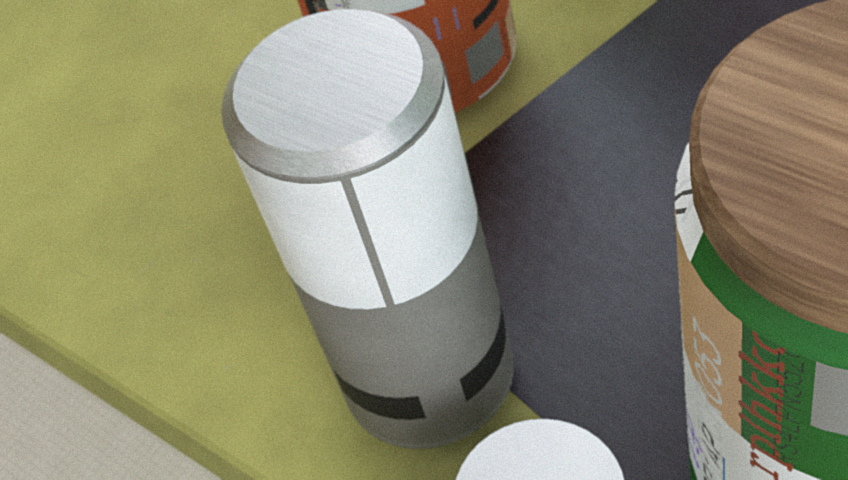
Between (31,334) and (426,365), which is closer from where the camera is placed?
(426,365)

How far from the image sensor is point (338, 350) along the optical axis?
1.183ft

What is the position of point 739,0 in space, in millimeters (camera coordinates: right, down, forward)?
(115, -87, 487)

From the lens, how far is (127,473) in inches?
59.37

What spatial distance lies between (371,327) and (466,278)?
0.091 ft

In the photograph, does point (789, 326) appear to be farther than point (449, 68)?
No

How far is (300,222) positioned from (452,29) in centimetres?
15.2

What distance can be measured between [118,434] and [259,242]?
1144 millimetres

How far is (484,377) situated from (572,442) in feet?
0.146

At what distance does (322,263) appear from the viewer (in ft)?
1.062

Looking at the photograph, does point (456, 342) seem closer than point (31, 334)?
Yes

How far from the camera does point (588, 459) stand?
339 millimetres

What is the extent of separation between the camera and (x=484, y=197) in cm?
45.3

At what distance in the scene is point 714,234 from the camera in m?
0.258

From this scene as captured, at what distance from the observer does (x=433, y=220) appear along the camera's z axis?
32.0 cm

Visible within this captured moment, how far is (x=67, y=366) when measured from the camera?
18.08 inches

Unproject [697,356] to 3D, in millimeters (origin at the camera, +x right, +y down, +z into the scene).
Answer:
(60, 26, 295)
